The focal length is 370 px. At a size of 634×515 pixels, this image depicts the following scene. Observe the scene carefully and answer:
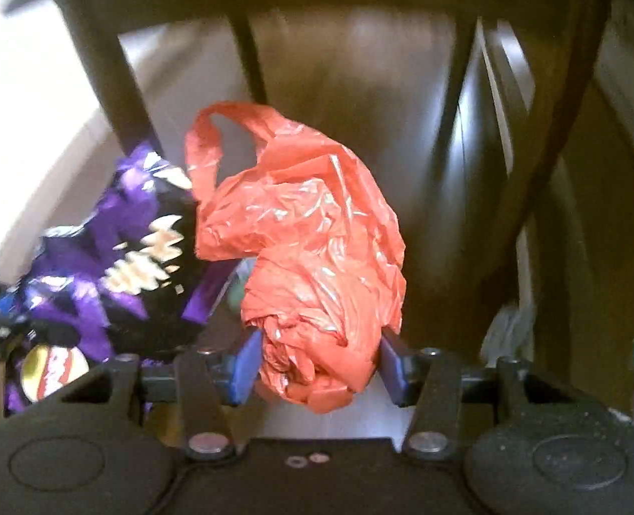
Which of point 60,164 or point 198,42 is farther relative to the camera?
point 198,42

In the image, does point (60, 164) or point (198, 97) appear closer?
point (60, 164)

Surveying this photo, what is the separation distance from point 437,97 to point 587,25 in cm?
59.6

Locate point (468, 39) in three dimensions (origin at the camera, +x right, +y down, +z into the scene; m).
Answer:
(0.254, -0.367, 0.515)

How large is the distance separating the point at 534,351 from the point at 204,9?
504mm

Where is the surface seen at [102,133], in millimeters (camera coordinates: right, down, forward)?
(-481, -274, 704)

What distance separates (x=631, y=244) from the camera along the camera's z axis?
0.891 ft

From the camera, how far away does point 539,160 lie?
0.27 m

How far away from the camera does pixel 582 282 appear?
375 mm

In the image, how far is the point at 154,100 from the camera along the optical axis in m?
0.77

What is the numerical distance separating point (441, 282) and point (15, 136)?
0.76 m

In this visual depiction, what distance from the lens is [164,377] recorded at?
0.09 metres

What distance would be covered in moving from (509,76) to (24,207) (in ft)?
3.48

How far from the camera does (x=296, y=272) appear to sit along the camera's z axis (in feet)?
0.45

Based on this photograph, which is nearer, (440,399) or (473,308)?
(440,399)

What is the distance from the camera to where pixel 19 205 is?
1.731ft

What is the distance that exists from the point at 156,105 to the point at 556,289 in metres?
0.86

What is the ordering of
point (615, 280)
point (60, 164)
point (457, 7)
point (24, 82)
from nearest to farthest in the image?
1. point (457, 7)
2. point (615, 280)
3. point (24, 82)
4. point (60, 164)

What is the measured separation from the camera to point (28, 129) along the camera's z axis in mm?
510

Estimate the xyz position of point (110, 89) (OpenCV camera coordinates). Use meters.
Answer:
(-0.168, -0.134, 0.246)

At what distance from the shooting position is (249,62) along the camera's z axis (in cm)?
62.0

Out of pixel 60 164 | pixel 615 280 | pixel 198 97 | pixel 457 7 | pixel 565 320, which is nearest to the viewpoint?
pixel 457 7

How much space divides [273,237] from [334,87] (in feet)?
2.26
